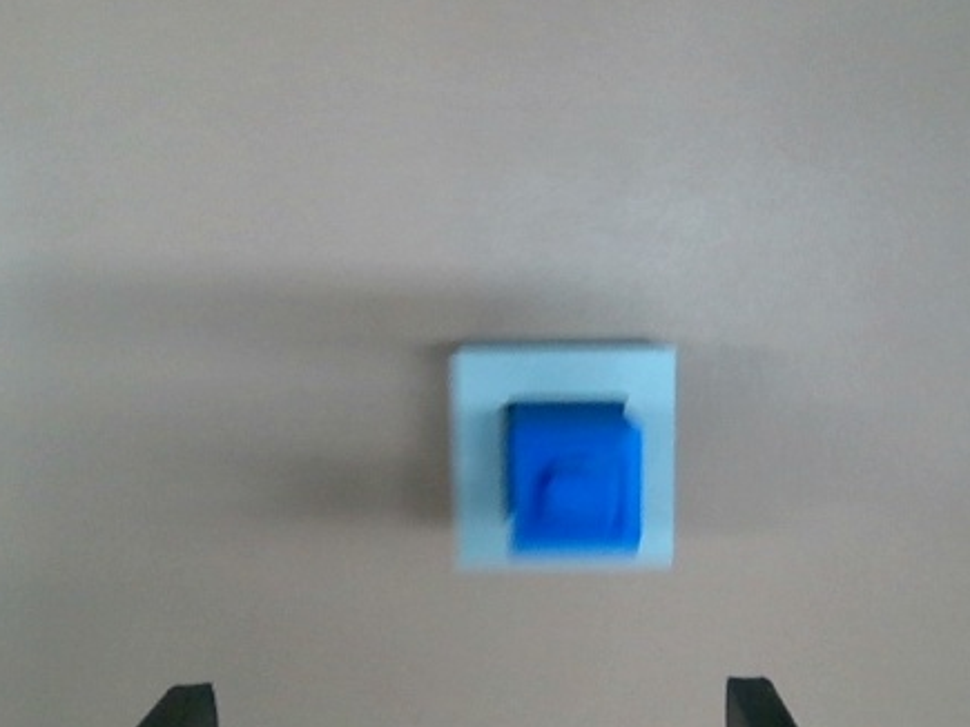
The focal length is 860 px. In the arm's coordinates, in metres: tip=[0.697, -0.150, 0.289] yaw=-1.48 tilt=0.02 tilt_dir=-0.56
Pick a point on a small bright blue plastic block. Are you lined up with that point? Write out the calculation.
Small bright blue plastic block: pixel (576, 453)
Spot straight below the gripper: (505, 457)
Error right in the picture ≈ 0.027 m
Error up in the picture ≈ 0.004 m
Picture right, in the arm's axes = (cos(yaw), sin(yaw)) = (cos(-1.48), sin(-1.48)) = (0.091, -0.996)
Picture up, in the arm's axes = (-sin(yaw), cos(yaw)) = (0.996, 0.091)
Move = error right × picture right + error up × picture up = 0.027 × (0.091, -0.996) + 0.004 × (0.996, 0.091) = (0.006, -0.027) m
New position = tip + move = (0.697, -0.150) + (0.006, -0.027) = (0.703, -0.177) m
Length of the move = √(0.006² + (-0.027)²) = 0.028 m
Lined up (within 0.02 m)? 0.028 ≥ 0.02, so no
